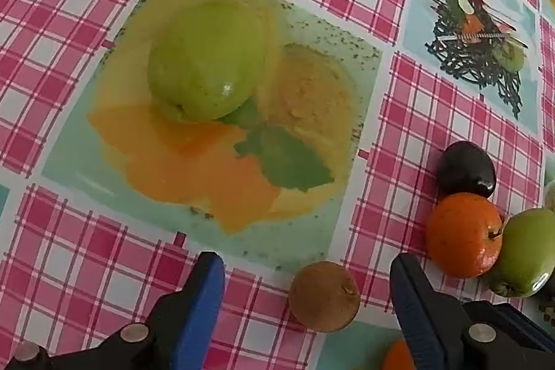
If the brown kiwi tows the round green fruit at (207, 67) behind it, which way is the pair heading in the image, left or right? Right.
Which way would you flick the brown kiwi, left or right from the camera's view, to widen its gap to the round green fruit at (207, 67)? Right.
